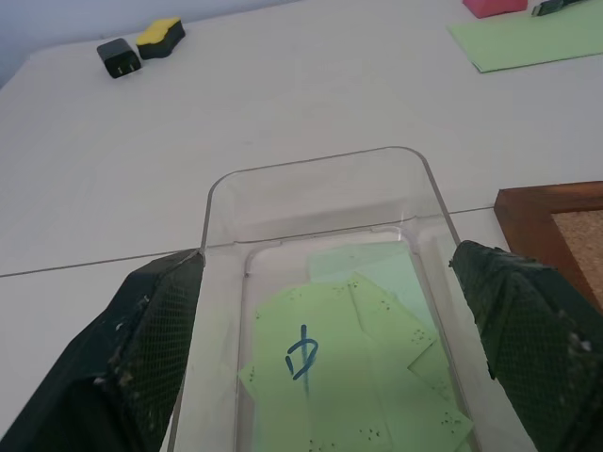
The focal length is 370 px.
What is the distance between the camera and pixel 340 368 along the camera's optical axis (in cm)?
16.0

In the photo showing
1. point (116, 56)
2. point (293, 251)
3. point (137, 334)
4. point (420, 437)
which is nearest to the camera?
point (137, 334)

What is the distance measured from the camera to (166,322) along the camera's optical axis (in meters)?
0.07

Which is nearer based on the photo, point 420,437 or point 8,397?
point 420,437

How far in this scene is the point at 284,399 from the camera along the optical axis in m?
0.16

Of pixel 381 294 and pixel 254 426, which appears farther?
pixel 381 294

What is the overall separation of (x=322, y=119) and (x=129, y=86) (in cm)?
25.1

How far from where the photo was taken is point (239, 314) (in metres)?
0.19

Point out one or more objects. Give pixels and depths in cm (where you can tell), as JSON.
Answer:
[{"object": "green note", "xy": [311, 376], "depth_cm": 16.0}, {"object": "clear box", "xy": [320, 161]}]

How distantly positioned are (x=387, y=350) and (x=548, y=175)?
150 millimetres

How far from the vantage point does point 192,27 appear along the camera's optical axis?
51.6cm

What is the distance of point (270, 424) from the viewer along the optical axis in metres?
0.15

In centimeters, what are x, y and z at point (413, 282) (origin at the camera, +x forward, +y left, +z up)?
(18.4, -5.5, -2.7)

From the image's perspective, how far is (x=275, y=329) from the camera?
0.586ft

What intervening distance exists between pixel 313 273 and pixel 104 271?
0.14 meters

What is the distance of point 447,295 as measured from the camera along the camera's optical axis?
0.596 ft

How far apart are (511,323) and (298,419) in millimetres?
105

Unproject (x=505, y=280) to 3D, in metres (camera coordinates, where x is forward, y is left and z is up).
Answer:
(0.076, -0.042, -0.011)
